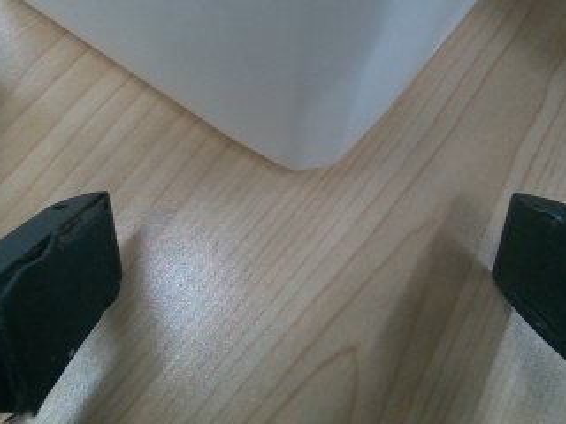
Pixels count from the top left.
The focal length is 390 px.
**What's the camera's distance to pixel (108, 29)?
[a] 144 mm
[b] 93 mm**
[b]

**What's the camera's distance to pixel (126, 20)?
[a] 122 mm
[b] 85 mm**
[b]

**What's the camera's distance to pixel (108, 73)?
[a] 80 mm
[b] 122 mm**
[b]

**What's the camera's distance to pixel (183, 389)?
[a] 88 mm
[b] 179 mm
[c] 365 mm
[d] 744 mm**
[a]

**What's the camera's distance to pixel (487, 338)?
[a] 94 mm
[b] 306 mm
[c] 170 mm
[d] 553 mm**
[a]

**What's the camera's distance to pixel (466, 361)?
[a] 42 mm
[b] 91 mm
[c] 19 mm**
[b]

